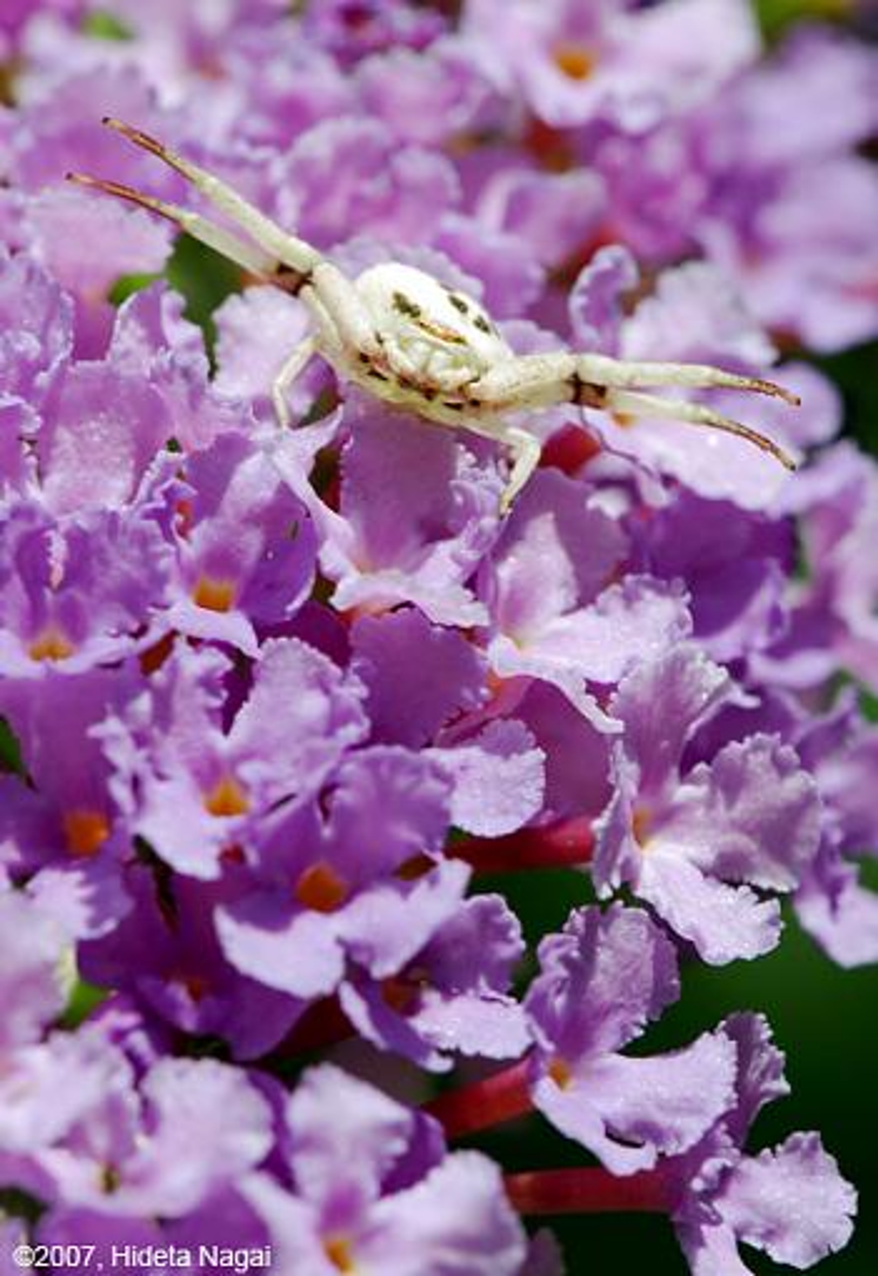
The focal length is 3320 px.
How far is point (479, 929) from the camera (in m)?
0.101
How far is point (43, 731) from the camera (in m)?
0.100
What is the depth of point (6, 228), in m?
0.114
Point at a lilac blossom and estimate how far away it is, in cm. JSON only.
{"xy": [704, 814], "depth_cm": 10.8}
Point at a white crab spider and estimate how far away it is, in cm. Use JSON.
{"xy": [428, 339], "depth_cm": 10.6}
